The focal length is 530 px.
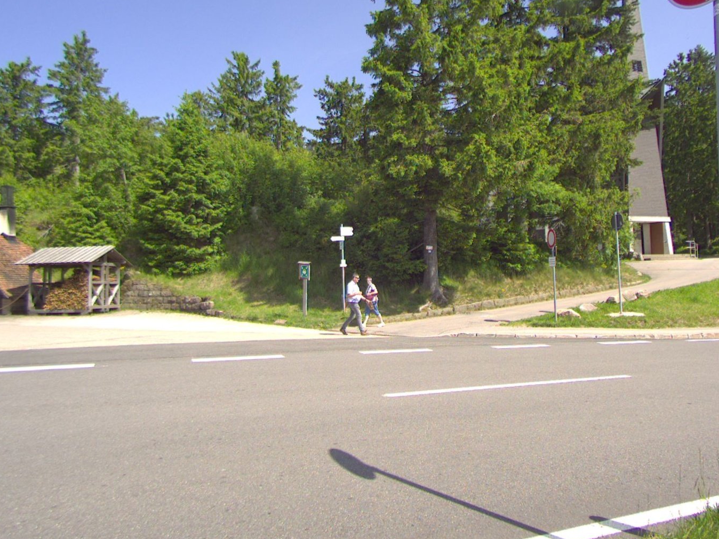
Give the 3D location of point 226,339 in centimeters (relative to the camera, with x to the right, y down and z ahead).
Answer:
(-304, 154, 1209)

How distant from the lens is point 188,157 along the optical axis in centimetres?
2607

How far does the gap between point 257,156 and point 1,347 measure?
19247 mm

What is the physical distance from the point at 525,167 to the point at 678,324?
673 cm

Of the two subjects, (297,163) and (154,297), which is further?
(297,163)

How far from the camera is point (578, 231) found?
2410 cm

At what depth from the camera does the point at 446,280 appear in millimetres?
21159

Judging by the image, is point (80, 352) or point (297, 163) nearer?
point (80, 352)

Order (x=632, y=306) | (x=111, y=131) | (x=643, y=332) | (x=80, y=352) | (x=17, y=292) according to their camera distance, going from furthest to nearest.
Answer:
(x=111, y=131) → (x=17, y=292) → (x=632, y=306) → (x=643, y=332) → (x=80, y=352)

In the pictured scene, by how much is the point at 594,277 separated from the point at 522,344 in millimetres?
16050

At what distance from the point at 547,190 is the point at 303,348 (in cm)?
1436

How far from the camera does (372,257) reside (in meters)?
20.8

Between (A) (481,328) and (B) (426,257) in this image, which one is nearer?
(A) (481,328)

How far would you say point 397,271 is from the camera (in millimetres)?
20479

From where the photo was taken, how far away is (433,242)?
2098 centimetres

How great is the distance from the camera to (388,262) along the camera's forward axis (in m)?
19.9

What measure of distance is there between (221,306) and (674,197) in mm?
51170

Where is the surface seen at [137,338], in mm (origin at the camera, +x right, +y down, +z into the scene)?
(-5103, 1520, 12190)

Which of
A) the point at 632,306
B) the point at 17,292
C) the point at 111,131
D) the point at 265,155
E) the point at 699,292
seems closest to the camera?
the point at 632,306

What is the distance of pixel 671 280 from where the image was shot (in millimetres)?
23299

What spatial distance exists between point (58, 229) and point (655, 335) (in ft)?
90.4

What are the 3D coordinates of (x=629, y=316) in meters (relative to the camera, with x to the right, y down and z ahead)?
(8.48, 1.44, 16.45)

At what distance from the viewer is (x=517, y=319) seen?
16600 mm
